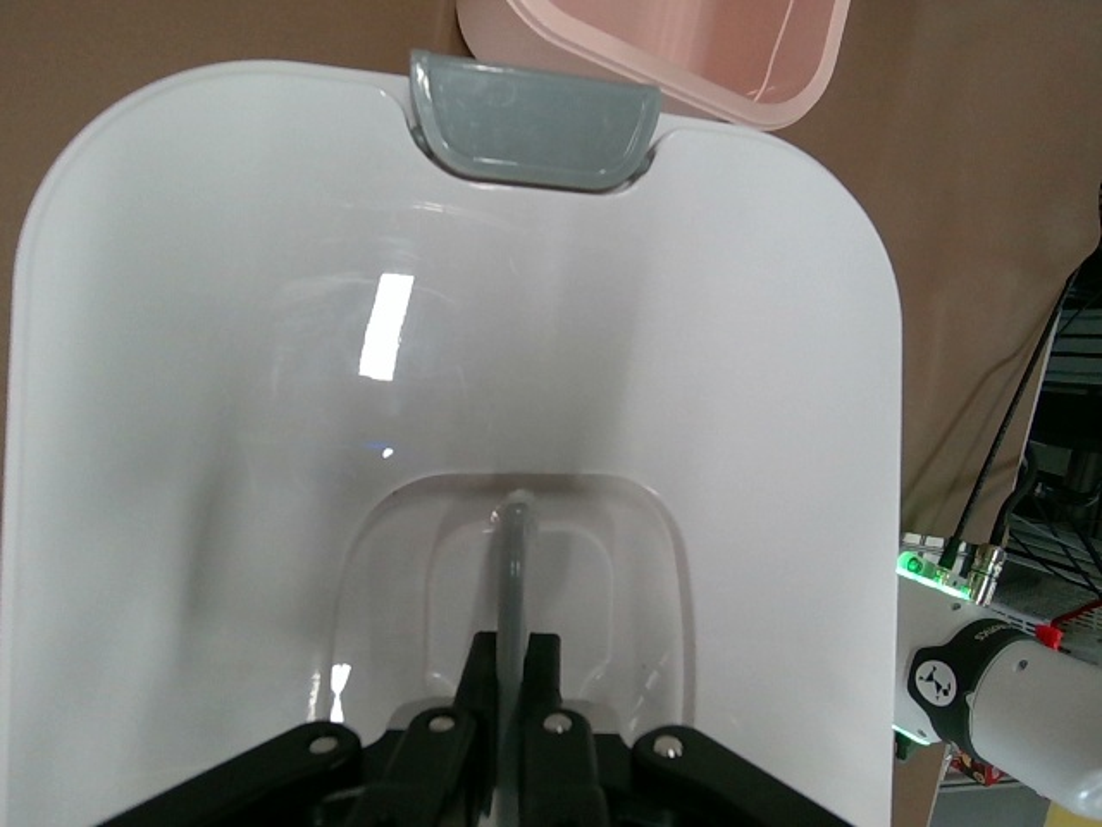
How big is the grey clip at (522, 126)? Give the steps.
Actual size ≈ 5.6 cm
Edge pixels: (416, 110), (647, 146)
Size in pixels = sqrt((647 - 416)^2 + (146 - 110)^2) = 234 px
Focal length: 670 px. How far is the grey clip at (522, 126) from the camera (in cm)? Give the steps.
Distance = focal length * actual size / size in pixels = 670 * 5.6 / 234 = 16.0 cm
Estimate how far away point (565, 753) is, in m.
0.106
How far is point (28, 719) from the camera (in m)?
0.150
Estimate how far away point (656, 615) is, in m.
0.196
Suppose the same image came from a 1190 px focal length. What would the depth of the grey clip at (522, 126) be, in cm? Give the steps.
Distance = focal length * actual size / size in pixels = 1190 * 5.6 / 234 = 28.5 cm
